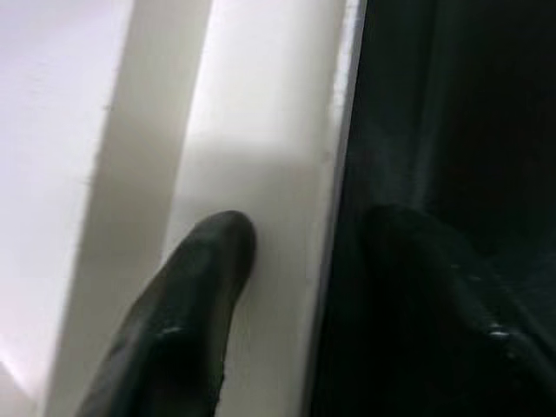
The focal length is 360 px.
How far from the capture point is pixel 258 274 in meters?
0.104

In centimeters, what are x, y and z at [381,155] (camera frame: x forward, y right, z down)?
(10.9, 3.1, -1.6)

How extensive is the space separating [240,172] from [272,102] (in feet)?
0.093

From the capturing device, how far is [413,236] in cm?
7.5

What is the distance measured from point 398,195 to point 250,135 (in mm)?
55

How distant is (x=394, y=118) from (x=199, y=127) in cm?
6.9

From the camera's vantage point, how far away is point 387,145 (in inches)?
4.31

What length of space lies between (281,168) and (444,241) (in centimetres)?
6.2

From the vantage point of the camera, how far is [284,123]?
0.122m

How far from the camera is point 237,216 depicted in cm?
9.2

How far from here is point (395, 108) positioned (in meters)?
0.112

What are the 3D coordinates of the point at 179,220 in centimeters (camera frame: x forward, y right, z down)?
(12.2, -3.5, 0.5)

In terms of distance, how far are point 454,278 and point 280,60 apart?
100 millimetres

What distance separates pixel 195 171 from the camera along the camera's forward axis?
4.96 inches

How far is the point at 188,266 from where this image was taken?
0.222ft

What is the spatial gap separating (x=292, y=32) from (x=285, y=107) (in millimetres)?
30

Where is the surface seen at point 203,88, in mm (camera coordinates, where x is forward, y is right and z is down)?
(134, -29, -45)

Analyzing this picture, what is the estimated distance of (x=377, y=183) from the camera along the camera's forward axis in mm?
107
